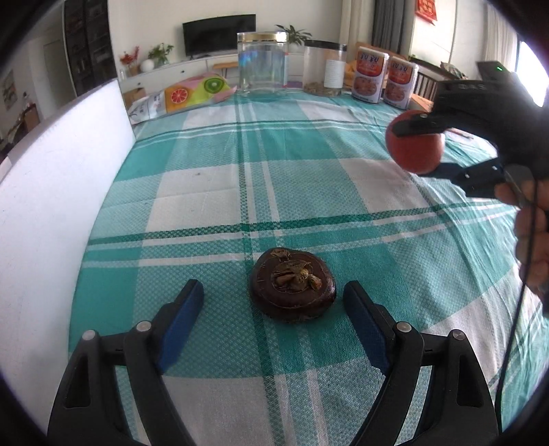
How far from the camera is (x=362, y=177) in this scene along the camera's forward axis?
0.185m

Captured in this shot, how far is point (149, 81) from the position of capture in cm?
179.6

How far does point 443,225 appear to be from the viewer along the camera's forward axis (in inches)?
5.90

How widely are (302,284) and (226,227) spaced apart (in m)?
0.071

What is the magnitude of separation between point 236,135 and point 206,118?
0.266ft

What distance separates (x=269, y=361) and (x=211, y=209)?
0.371 ft

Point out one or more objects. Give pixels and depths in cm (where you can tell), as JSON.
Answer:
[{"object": "black lid", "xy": [325, 44]}, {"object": "white box", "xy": [51, 191]}, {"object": "gold lid", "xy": [262, 37]}, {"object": "dark brown round fruit", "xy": [293, 289], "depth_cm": 9.9}, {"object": "teal plaid cloth", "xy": [274, 164], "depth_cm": 19.3}]

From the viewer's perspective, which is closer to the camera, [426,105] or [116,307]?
[116,307]

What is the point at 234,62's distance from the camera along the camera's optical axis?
1805 mm

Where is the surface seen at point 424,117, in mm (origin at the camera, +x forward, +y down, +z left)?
(121, -89, -124)

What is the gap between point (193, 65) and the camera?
5.845 feet

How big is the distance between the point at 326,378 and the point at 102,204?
0.234 m

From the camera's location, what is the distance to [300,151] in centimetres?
20.9

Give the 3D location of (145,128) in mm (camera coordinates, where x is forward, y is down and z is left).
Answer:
(261, -153, 195)

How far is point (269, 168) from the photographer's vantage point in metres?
0.189

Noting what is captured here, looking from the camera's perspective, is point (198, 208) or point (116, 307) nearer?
point (116, 307)

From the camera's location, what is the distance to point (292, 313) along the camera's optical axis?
0.317 ft

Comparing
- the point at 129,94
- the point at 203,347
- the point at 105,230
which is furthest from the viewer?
the point at 129,94
